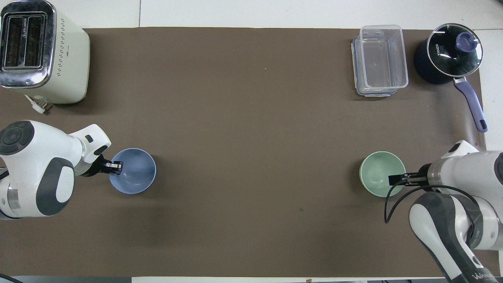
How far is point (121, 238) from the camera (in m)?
0.815
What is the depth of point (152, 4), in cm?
91.2
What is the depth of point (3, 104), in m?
0.879
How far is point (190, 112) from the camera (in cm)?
87.3
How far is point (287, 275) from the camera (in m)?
0.812
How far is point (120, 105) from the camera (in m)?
0.875
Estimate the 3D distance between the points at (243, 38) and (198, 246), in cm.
67.9
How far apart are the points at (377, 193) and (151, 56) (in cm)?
84.1
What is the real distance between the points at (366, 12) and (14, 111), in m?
1.208
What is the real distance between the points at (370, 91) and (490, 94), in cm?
39.4
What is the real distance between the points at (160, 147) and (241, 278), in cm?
47.3
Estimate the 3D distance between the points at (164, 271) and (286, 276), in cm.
36.9
